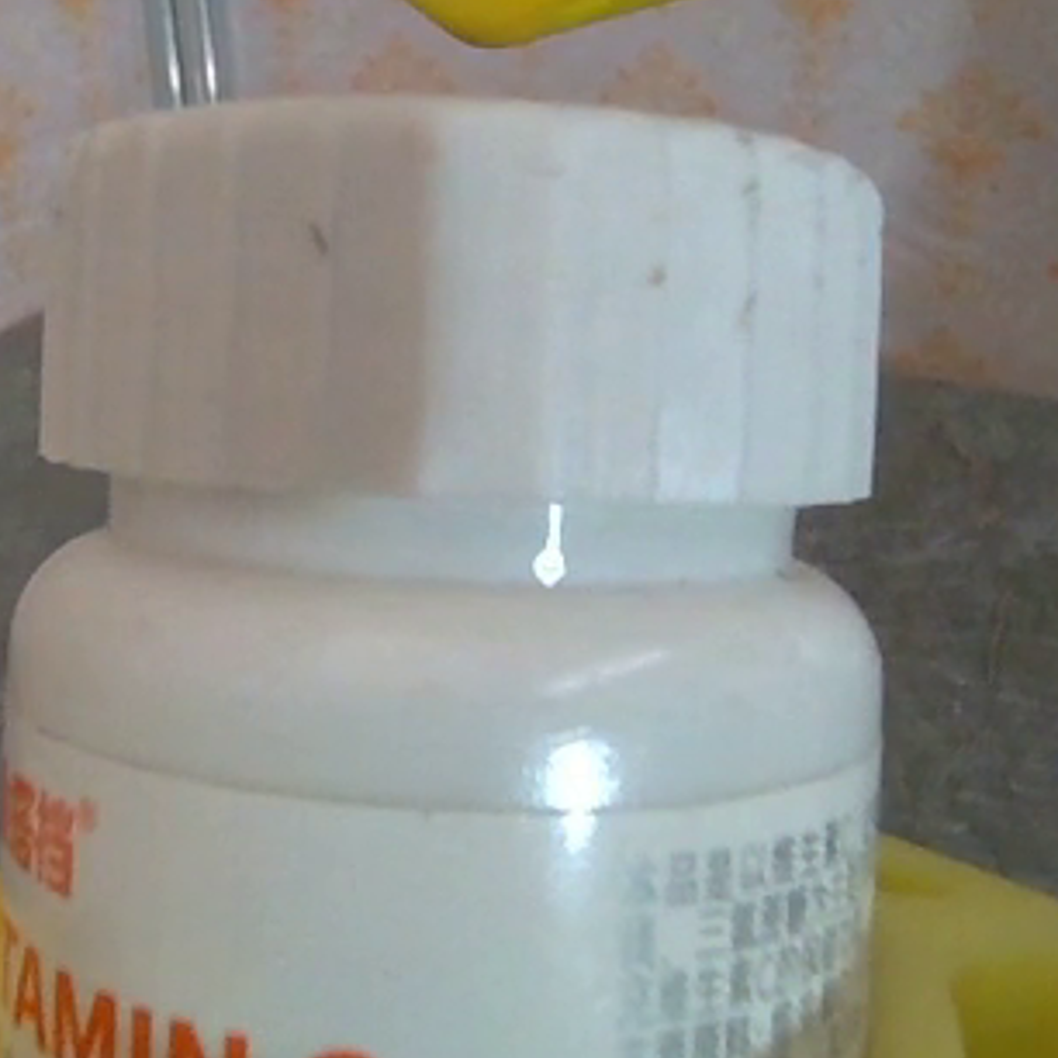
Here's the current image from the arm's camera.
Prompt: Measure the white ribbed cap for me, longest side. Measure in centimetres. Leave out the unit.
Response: 4.0

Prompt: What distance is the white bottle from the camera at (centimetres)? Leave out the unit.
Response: 5.2

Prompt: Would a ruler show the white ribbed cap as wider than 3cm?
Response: nope

